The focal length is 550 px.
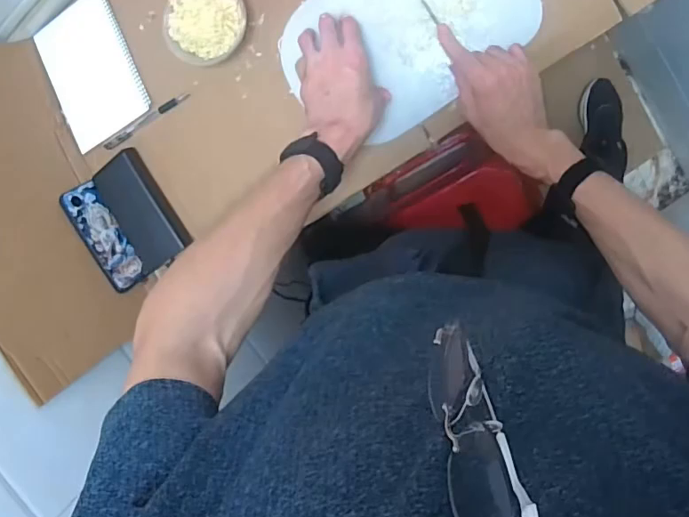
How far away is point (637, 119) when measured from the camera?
125.4 centimetres

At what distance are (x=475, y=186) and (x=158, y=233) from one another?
567 mm

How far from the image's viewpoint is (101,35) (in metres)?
0.665

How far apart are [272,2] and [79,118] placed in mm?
327

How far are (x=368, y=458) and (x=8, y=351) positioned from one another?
49.5 cm

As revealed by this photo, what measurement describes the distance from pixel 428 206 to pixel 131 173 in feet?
1.778

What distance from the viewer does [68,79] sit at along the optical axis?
69.0 cm

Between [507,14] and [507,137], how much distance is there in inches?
6.37

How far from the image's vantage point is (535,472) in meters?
0.207

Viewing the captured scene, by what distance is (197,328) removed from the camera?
38.7cm

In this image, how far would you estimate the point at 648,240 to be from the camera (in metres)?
0.422

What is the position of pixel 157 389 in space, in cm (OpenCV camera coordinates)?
(-11.6, 8.4, 32.3)

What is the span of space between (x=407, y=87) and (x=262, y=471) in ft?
1.623

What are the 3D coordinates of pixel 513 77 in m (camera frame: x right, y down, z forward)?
(0.175, -0.185, 0.526)

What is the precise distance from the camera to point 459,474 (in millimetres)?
213

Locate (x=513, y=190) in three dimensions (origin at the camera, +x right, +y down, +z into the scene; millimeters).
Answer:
(306, -119, 953)

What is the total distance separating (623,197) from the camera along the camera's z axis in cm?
45.3

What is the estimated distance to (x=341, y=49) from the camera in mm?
556
